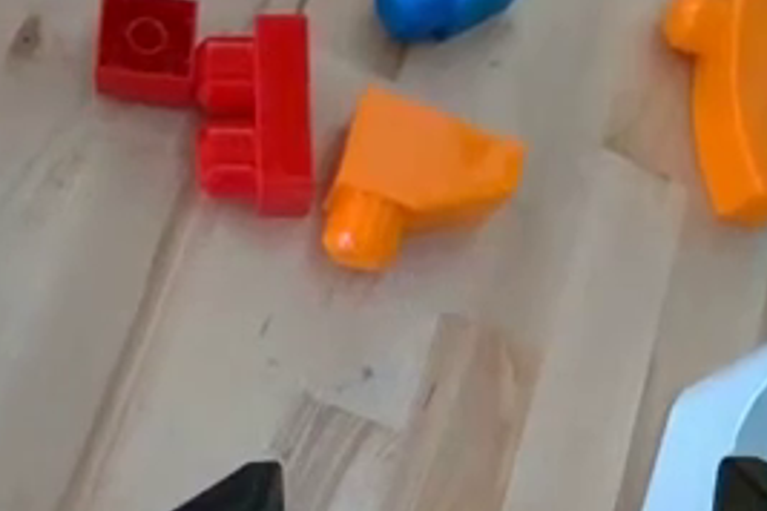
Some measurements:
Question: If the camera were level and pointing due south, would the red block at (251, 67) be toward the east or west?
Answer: east

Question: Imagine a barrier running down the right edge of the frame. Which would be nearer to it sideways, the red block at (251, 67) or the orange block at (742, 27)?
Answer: the orange block

